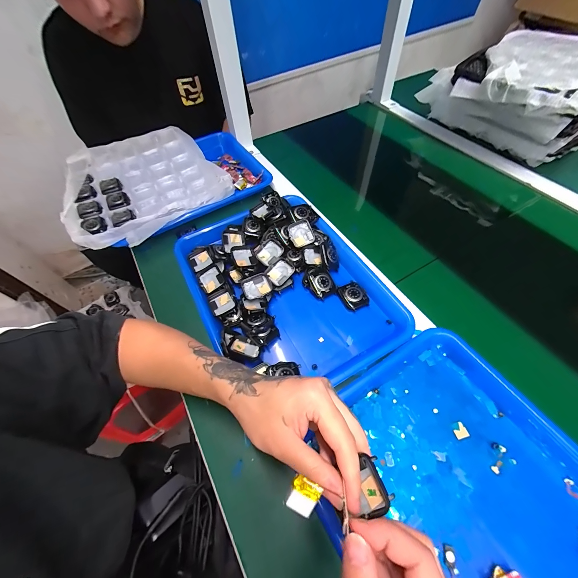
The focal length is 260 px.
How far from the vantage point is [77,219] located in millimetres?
456

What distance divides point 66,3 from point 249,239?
0.67 meters

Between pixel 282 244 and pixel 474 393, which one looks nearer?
pixel 474 393

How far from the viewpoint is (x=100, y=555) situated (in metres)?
0.24

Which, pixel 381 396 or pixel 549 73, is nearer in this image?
pixel 381 396

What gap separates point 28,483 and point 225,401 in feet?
0.55

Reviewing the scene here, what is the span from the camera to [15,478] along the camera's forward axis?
20.8cm

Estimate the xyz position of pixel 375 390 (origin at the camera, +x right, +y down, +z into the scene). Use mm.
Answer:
(105, 124, 317)

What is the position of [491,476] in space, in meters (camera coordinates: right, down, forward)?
(0.210, 0.195, 0.269)

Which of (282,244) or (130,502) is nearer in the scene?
(130,502)

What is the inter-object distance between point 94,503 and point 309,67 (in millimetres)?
1450

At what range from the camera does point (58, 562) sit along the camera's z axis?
0.21 meters

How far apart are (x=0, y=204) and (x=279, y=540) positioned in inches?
64.44

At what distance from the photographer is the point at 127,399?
0.68 meters

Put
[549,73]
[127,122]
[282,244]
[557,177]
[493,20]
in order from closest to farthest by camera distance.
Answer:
[282,244] < [549,73] < [557,177] < [127,122] < [493,20]

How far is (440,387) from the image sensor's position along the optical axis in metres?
0.32

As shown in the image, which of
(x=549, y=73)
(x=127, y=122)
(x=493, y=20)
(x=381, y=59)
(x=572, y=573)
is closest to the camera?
(x=572, y=573)

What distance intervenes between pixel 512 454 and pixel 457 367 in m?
0.10

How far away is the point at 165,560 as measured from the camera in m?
0.32

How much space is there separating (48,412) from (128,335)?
3.84 inches

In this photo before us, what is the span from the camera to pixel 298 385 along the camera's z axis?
20.9 centimetres

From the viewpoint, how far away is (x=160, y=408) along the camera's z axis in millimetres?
833

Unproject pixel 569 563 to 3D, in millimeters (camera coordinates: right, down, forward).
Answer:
(253, 248, 234)
